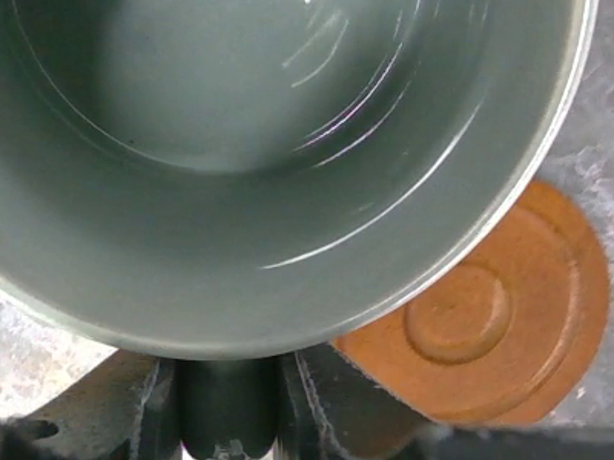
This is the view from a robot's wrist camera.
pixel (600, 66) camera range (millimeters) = 234
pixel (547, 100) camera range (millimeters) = 89
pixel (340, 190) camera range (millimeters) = 119
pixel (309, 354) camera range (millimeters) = 103
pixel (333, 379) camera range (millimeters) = 94
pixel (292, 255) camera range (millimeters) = 110
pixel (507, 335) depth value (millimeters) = 250
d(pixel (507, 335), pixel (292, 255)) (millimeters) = 162
